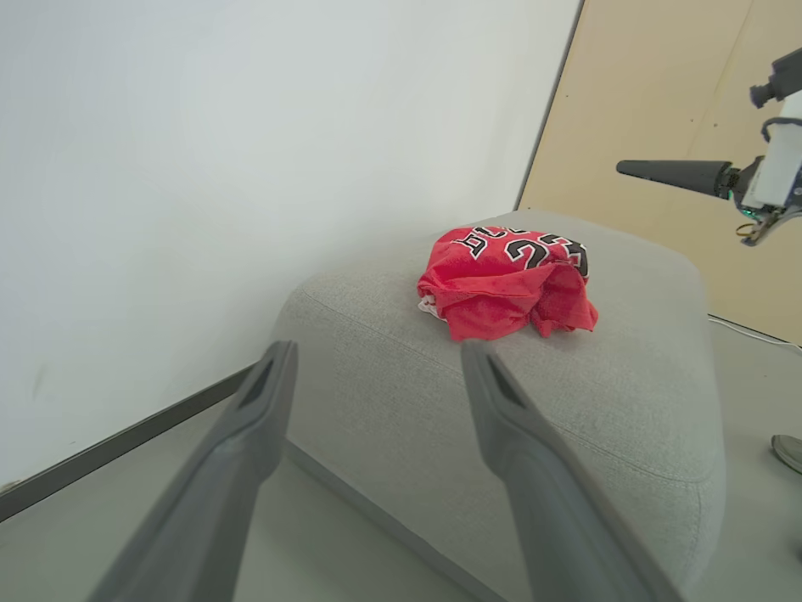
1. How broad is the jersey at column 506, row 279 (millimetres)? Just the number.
119
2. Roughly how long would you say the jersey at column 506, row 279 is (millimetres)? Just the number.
182
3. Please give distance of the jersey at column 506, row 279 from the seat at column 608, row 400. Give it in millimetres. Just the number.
153
